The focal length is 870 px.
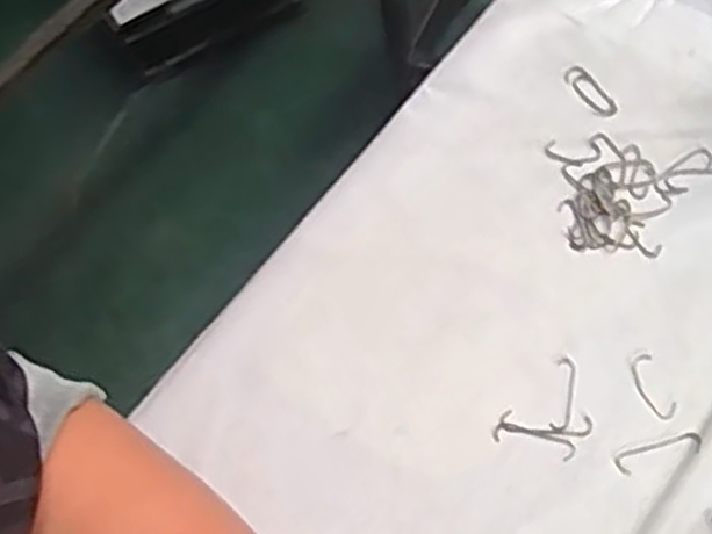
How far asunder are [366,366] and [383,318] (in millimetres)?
29

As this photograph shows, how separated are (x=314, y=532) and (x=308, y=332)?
112 mm

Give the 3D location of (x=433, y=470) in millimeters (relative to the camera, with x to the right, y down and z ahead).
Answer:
(40, 104, 438)

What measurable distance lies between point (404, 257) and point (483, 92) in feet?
0.409

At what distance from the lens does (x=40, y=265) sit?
152.5cm

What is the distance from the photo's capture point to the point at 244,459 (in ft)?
1.507

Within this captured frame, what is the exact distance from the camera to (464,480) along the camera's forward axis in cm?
43.3

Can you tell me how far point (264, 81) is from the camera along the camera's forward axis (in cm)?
171.6

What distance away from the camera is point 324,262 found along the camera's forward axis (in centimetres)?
51.4

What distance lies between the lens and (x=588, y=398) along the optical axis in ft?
1.441

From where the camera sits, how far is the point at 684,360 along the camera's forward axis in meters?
0.440

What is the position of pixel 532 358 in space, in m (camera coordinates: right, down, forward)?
(0.094, 0.048, 0.453)

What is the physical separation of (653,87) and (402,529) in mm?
311

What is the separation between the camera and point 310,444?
0.457 meters

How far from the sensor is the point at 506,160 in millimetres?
520

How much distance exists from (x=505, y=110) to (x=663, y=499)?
0.255 m

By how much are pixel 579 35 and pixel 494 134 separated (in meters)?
0.100

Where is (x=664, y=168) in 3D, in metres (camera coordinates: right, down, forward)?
(0.183, -0.059, 0.500)
